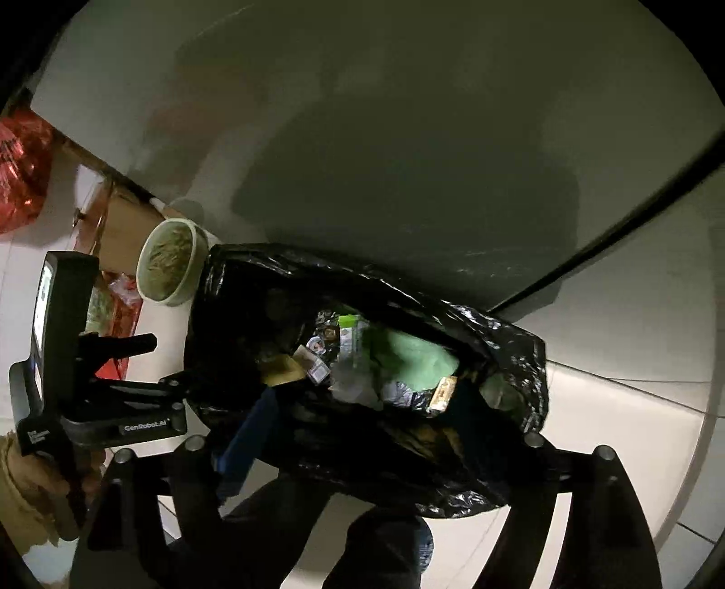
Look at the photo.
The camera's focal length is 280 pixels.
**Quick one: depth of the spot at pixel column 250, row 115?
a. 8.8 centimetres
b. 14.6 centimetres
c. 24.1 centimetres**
a

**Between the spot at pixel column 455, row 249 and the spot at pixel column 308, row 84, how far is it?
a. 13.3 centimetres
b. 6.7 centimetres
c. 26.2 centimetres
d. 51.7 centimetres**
a

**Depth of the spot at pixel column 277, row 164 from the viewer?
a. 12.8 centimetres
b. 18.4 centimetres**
a

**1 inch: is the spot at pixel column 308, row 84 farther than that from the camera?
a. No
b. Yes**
b

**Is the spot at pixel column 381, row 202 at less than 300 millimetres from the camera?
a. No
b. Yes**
b

